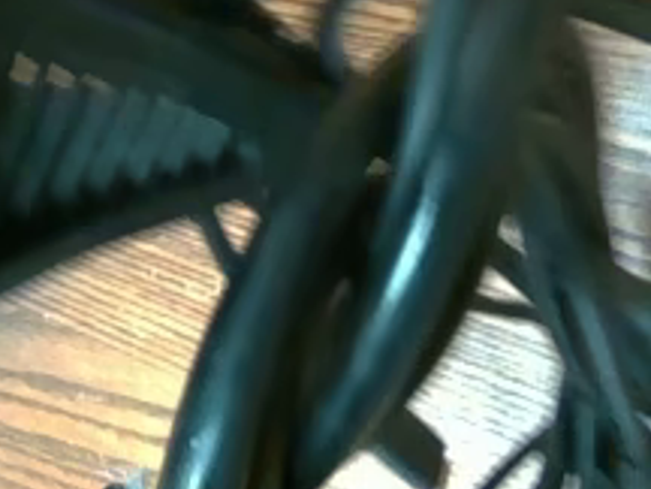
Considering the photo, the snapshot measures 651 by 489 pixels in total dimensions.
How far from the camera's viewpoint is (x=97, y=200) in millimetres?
118

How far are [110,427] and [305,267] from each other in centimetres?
23.4

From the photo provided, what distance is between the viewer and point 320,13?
222 millimetres

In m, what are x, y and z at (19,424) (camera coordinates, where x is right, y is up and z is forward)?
(-0.101, -0.059, 0.316)

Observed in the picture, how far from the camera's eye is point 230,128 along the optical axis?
0.121 m

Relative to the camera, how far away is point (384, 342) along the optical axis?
78 mm

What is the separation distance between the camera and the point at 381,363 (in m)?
0.079

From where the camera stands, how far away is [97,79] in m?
0.102

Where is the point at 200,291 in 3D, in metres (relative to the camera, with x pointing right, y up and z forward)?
(-0.035, -0.012, 0.265)

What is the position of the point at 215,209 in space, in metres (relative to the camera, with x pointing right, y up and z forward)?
(-0.015, 0.005, 0.131)

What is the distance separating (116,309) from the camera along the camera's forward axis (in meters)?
0.283

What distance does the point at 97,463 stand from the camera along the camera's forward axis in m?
0.301

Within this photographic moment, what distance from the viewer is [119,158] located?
0.117m
